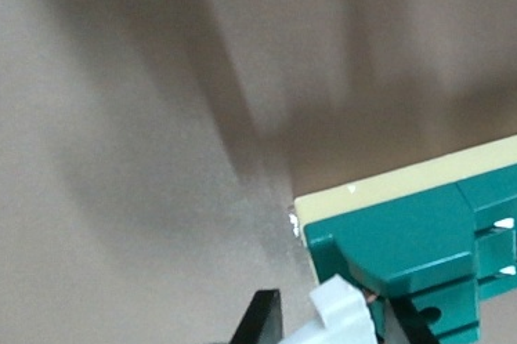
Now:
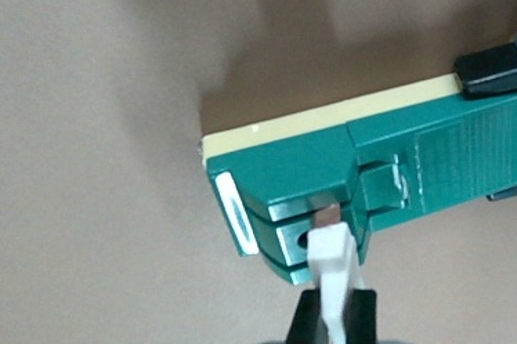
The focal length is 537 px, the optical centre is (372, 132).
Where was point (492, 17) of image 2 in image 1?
out of view
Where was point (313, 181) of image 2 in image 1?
[434, 252]
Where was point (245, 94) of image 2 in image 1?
[343, 153]
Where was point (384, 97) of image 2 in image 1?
[492, 152]
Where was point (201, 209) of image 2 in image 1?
[286, 274]
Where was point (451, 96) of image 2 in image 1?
out of view
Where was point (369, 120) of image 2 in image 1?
[481, 181]
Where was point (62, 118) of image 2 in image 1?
[147, 184]
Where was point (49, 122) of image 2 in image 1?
[132, 189]
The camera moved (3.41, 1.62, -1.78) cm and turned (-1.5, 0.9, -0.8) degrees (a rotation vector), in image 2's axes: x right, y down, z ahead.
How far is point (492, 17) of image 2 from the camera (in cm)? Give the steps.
Same point in image 1: out of view, so can't triangulate
Estimated depth ≈ 20.7 cm
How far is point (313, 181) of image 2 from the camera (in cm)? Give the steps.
Same point in image 1: (434, 252)
Lens distortion: small
Corrected for the turn = (434, 252) rotated by (1.5, -0.9, 0.8) degrees = (424, 238)
Shift in x = 424 - 313 = 111 px
Pixels from centre = 424 - 372 = 52 px
Depth = (focal length · move right - pixels from centre · move ahead) / shift = (537 · 3.41 - 52 · (-1.78)) / 111 = (1831.17 - (-92.56)) / 111 = 1923.73 / 111 = 17.3 cm
